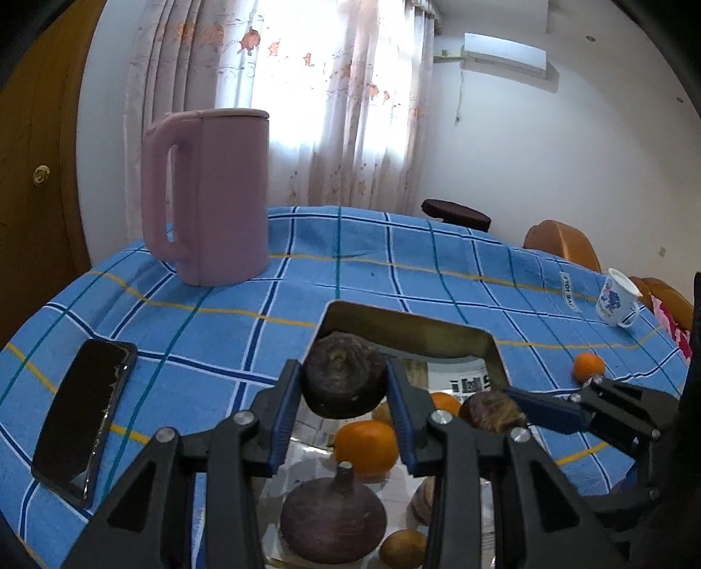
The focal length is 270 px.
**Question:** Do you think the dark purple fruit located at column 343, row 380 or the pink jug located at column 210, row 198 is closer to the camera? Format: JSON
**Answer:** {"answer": "dark purple fruit"}

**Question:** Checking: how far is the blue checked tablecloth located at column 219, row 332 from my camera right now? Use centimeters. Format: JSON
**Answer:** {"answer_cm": 23.3}

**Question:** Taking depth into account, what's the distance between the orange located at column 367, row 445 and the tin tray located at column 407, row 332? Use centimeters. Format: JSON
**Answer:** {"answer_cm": 12.1}

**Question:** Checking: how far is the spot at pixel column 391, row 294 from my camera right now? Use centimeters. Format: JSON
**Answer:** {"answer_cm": 33.4}

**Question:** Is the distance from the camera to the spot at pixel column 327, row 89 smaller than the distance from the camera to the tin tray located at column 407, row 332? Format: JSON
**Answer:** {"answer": false}

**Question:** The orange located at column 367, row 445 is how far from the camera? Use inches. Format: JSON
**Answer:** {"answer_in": 5.0}

